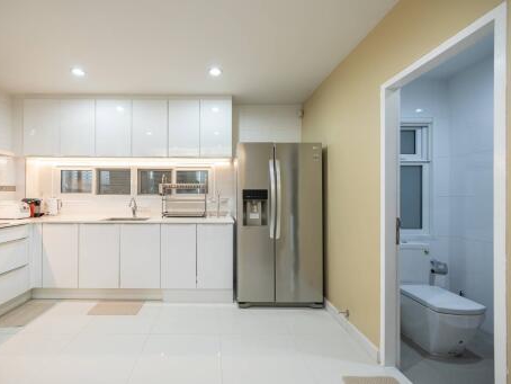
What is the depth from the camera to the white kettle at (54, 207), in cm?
359.0
